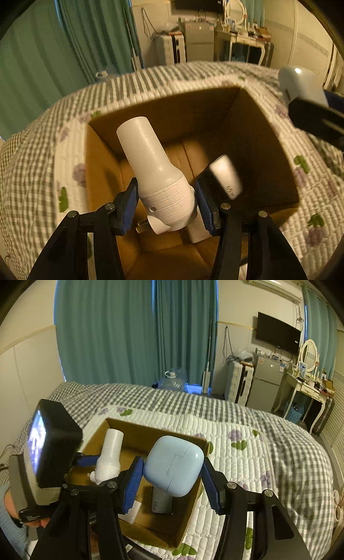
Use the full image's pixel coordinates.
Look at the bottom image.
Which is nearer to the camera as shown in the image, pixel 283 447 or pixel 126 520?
pixel 126 520

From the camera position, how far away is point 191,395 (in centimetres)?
49.9

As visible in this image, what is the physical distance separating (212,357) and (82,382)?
1.74 m

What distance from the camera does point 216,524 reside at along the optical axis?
19.5 centimetres

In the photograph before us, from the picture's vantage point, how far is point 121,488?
69 millimetres

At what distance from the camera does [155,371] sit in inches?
81.73

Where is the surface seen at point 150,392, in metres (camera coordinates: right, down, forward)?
(-0.087, -0.129, 0.529)

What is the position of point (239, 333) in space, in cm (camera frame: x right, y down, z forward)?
(95.2, -127.0, 134.8)

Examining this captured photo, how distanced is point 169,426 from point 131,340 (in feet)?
4.62

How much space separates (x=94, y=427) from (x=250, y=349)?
6.609 feet

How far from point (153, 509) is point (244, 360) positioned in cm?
169.1

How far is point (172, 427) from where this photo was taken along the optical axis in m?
0.38

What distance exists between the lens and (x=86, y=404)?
0.44 m

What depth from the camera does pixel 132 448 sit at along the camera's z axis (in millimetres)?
332

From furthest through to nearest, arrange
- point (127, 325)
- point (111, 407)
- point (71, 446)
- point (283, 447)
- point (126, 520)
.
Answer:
point (127, 325) > point (111, 407) > point (283, 447) > point (126, 520) > point (71, 446)

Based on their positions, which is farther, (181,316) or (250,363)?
(181,316)

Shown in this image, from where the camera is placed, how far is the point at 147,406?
457 mm
